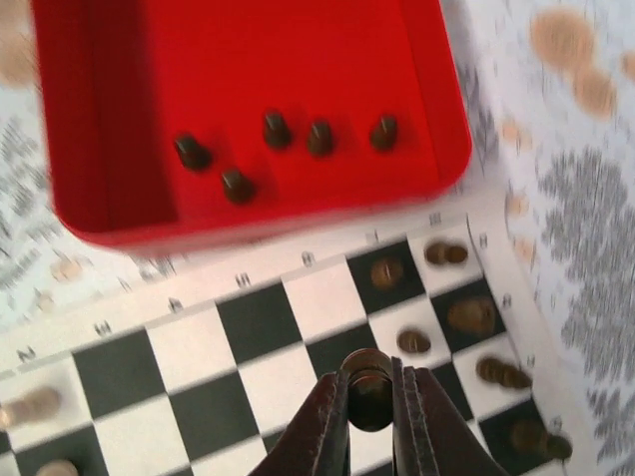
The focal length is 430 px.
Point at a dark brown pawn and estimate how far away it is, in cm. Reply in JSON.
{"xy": [412, 339], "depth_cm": 23.5}
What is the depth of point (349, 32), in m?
0.261
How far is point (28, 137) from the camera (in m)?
0.230
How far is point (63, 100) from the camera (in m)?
0.196
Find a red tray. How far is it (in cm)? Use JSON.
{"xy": [160, 69], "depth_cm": 24.3}
